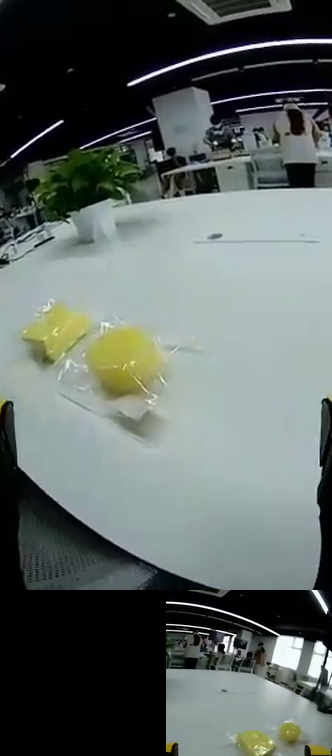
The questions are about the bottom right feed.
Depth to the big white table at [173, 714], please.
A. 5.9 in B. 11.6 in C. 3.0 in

B

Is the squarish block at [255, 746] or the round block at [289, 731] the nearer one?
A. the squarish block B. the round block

A

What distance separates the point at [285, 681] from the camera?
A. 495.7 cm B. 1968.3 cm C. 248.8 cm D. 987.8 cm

A

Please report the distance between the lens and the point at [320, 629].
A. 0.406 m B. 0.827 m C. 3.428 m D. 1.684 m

C

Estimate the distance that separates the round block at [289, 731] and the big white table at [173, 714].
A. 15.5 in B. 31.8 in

A

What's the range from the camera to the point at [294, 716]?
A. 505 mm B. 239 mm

A

